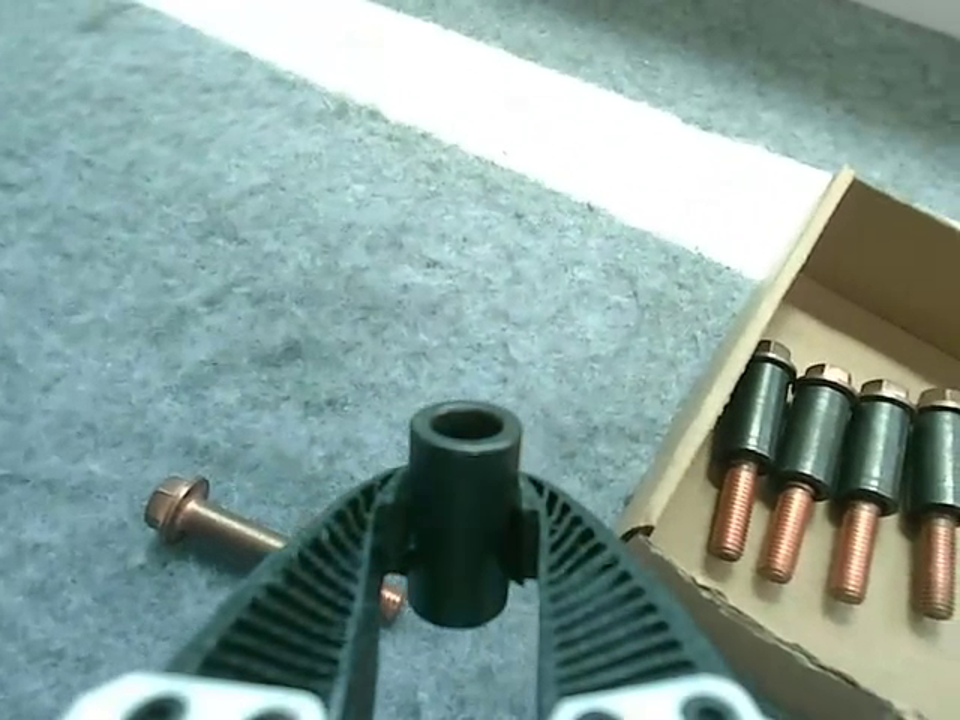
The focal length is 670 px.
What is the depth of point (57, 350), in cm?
21.8
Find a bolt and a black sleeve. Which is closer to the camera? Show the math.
Bolt: pixel (209, 519), depth ≈ 18.7 cm
Black sleeve: pixel (464, 510), depth ≈ 10.4 cm
Comparison: 10.4 < 18.7
Closer: black sleeve
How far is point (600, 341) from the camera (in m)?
0.243
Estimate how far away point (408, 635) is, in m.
0.188
